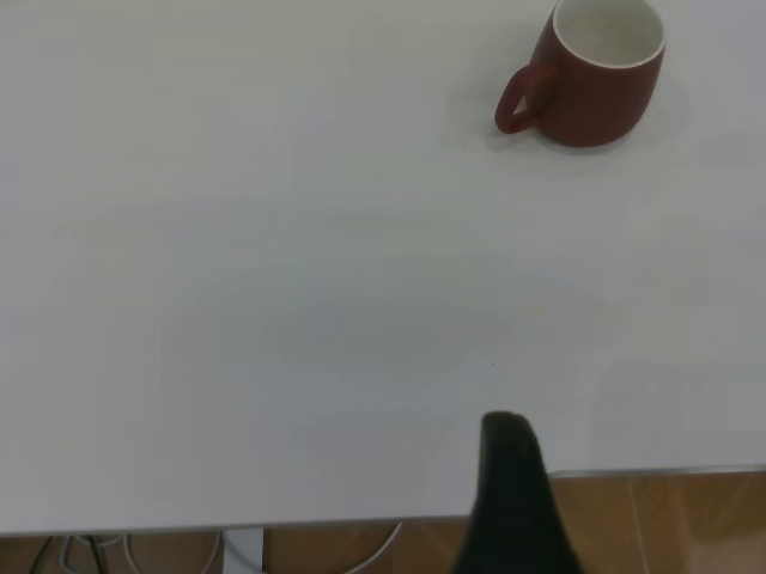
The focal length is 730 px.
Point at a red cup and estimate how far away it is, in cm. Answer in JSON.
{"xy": [589, 78], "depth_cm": 47.6}
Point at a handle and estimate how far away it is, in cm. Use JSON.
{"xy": [535, 74], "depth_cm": 49.0}
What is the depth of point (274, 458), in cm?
45.8
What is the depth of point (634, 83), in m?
0.48
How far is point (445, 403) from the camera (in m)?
0.47
